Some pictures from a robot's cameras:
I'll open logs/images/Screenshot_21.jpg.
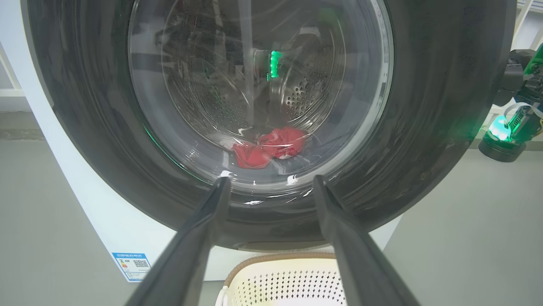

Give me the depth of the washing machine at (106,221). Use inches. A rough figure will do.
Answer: That's 14 inches.
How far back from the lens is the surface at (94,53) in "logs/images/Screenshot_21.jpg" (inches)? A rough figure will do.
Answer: Depth: 8 inches.
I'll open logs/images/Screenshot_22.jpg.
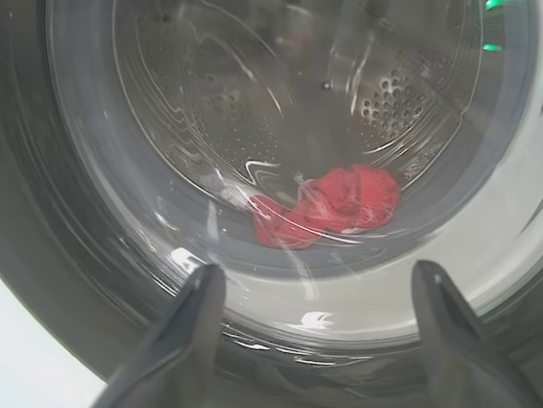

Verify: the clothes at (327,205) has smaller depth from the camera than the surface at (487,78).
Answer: no
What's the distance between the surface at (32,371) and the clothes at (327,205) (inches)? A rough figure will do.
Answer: Roughly 12 inches.
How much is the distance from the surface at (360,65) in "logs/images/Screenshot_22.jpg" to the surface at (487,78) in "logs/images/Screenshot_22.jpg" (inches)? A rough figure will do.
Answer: I get 4 inches.
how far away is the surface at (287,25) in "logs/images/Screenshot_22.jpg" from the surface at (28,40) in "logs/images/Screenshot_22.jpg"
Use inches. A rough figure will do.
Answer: About 7 inches, straight-line.
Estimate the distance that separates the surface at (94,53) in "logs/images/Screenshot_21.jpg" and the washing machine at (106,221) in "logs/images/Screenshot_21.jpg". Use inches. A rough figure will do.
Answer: 12 inches or so.
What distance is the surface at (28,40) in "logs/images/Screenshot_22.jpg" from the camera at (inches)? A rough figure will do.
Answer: Around 12 inches.
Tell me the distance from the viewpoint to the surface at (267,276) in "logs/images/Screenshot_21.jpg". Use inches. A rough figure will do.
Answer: The depth is 17 inches.
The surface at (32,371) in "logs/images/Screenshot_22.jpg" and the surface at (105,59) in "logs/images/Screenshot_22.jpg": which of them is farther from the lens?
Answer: The surface at (32,371) in "logs/images/Screenshot_22.jpg" sits farther back.
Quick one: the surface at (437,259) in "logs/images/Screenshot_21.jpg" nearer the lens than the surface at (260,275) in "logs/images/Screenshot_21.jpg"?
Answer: no
